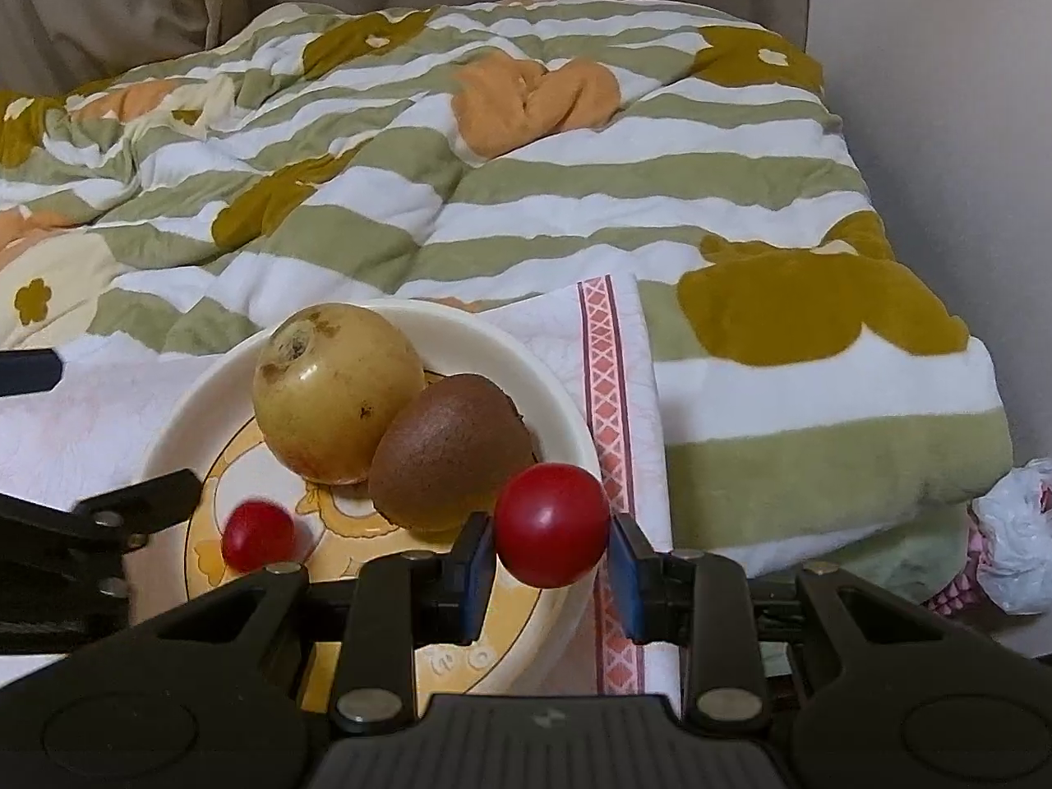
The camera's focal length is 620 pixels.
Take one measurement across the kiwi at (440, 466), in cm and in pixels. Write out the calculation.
True size ≈ 6.4 cm
Endpoints: (391, 522), (505, 394)
Size in the image = √((505 - 391)² + (522 - 394)²) = 171 px
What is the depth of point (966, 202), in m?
0.62
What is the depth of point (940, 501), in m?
0.37
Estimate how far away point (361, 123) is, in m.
0.74
